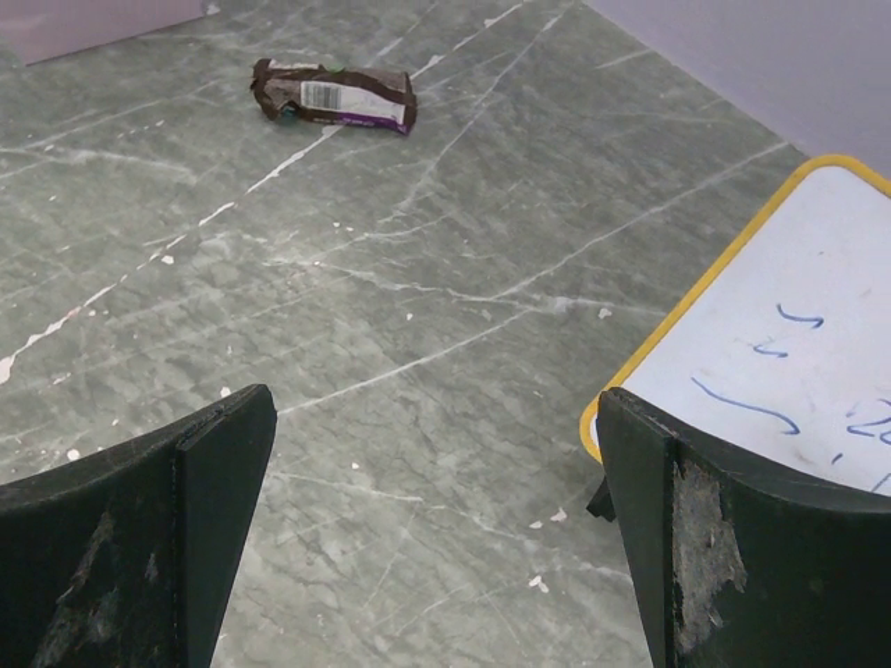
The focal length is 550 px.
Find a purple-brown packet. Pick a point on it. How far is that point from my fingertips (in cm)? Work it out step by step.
Where the fingertips would meet: at (444, 392), depth ≈ 14.9 cm
Purple-brown packet: at (372, 98), depth ≈ 43.7 cm
Forward = object depth - fingertip depth = 43.7 - 14.9 = 28.8 cm
Right of the fingertips ≈ -6.4 cm
Down from the fingertips ≈ -20.3 cm
Total distance = √(forward² + right² + down²) = √(28.8² + (-6.4)² + (-20.3)²) = 35.8 cm
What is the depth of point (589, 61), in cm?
49.9
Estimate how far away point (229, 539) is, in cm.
11.8
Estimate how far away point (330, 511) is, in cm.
33.1
